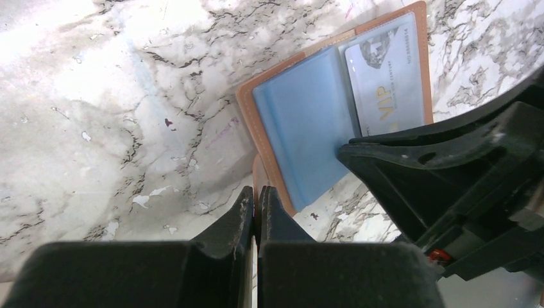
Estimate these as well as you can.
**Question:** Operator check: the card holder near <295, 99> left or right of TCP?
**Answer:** right

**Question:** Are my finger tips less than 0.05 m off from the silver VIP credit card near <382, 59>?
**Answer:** no

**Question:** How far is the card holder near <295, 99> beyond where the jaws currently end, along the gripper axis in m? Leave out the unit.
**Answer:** 0.059

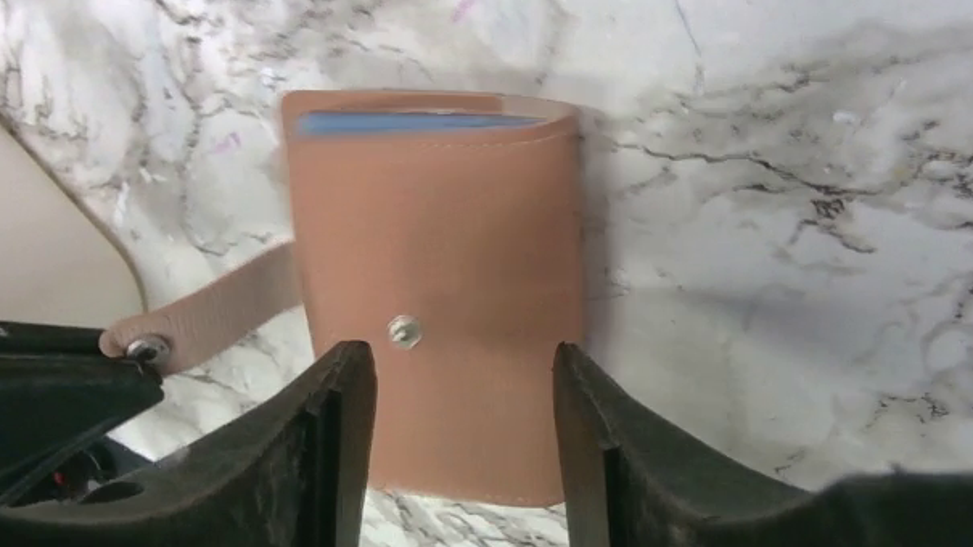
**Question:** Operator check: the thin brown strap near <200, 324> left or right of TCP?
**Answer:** left

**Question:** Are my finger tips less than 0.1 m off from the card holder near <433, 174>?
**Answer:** yes

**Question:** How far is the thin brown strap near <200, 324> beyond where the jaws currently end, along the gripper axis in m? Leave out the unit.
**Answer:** 0.022

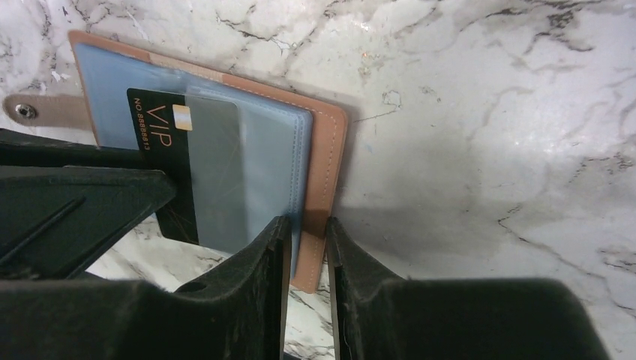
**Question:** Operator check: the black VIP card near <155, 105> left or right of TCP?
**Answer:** left

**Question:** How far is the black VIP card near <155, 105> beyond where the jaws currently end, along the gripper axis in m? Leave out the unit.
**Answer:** 0.036

